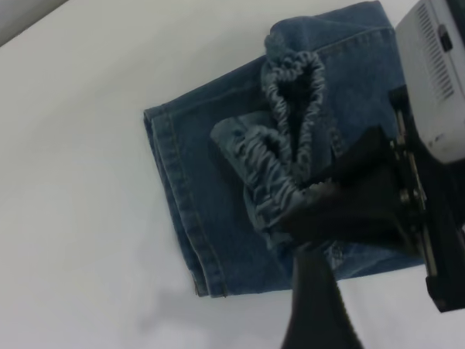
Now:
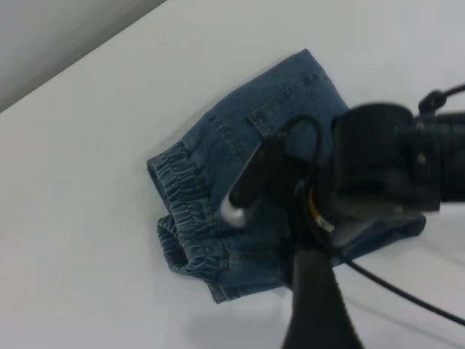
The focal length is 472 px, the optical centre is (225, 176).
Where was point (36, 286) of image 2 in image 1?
[18, 278]
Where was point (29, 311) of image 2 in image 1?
[10, 308]
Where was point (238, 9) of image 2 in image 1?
out of view
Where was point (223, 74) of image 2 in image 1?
[256, 6]
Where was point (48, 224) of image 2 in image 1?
[31, 199]
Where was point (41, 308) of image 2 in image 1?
[25, 305]
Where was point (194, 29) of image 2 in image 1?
out of view
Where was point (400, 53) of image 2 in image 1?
out of view
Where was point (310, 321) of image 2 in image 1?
on the gripper
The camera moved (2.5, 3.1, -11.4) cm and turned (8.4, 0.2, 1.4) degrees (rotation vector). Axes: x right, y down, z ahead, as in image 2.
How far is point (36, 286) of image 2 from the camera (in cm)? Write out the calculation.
In image 1: (18, 278)
Lens distortion: small
With the camera's turn undone = (18, 278) rotated by (-8.4, -0.2, -1.4) degrees = (10, 359)
Disparity in y = 359 − 286 = 73 px
Pixels from centre = 359 − 176 = 183 px
Depth = (focal length × move down − pixels from centre × move ahead) / disparity = (472 × 3.1 − 183 × (-11.4)) / 73 = (1463.2 − (-2086.2)) / 73 = 3549.4 / 73 = 48.6 cm
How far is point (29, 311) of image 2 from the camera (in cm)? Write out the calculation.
In image 1: (10, 308)
Lens distortion: small
With the camera's turn undone = (10, 308) rotated by (-8.4, -0.2, -1.4) degrees = (0, 392)
Disparity in y = 392 − 311 = 81 px
Pixels from centre = 392 − 176 = 216 px
Depth = (focal length × move down − pixels from centre × move ahead) / disparity = (472 × 3.1 − 216 × (-11.4)) / 81 = (1463.2 − (-2462.4)) / 81 = 3925.6 / 81 = 48.5 cm
